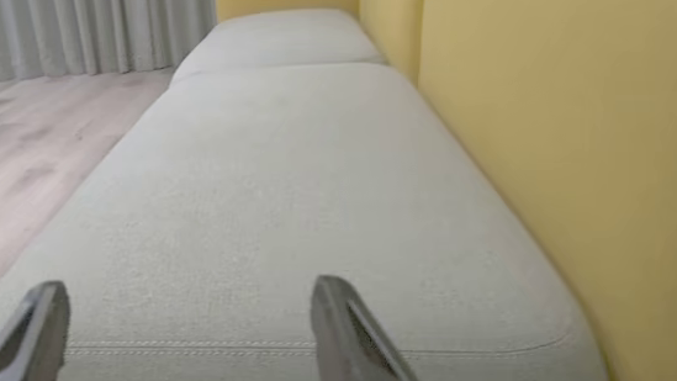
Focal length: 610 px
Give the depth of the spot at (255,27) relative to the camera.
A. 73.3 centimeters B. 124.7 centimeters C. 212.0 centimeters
C

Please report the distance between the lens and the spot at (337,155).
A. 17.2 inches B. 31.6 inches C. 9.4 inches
B

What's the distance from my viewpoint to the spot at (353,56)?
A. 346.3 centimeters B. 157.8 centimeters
B

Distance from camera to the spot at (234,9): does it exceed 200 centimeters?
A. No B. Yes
B

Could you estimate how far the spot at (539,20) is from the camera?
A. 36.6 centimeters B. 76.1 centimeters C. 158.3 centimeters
B

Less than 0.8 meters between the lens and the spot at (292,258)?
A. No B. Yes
B

